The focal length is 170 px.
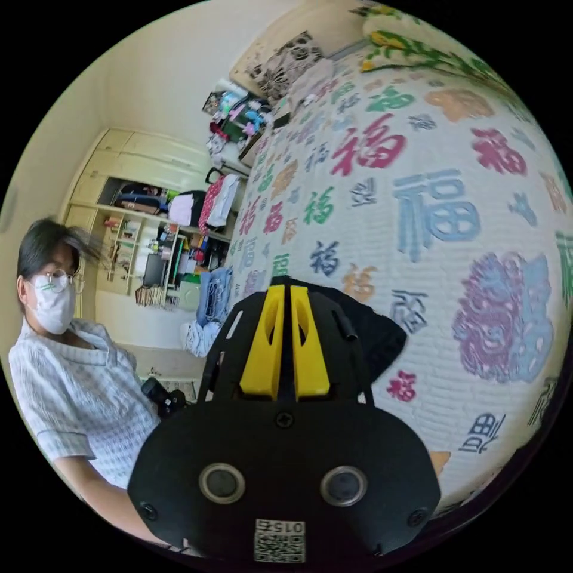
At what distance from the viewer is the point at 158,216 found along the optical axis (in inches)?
71.21

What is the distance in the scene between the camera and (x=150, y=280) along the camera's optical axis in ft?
7.228

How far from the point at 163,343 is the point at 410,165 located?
11.900 feet

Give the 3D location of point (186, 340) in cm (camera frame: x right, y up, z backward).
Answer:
(-56.5, -27.0, -80.6)

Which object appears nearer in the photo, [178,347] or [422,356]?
[422,356]

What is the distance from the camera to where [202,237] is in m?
2.246

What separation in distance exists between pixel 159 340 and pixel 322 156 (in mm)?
3458

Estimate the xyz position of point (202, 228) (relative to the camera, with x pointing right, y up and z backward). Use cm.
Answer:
(-89.6, 64.0, -153.3)

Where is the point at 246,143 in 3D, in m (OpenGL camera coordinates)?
(-0.446, 1.548, -1.339)

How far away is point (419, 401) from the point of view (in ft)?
0.567

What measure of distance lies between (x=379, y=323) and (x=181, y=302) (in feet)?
8.910

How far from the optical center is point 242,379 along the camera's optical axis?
62mm

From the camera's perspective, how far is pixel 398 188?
0.246 metres

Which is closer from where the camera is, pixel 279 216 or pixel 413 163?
pixel 413 163

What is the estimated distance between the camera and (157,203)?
1780 millimetres

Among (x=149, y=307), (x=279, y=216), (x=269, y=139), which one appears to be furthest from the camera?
(x=149, y=307)

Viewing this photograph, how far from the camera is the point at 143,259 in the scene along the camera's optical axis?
2.178 metres

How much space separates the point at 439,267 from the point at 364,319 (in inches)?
5.77

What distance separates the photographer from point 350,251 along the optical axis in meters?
0.321

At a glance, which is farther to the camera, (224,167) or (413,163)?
(224,167)

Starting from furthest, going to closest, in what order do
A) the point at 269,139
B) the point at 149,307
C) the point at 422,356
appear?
the point at 149,307
the point at 269,139
the point at 422,356

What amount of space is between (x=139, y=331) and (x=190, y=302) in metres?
1.232

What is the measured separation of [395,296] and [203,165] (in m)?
3.002
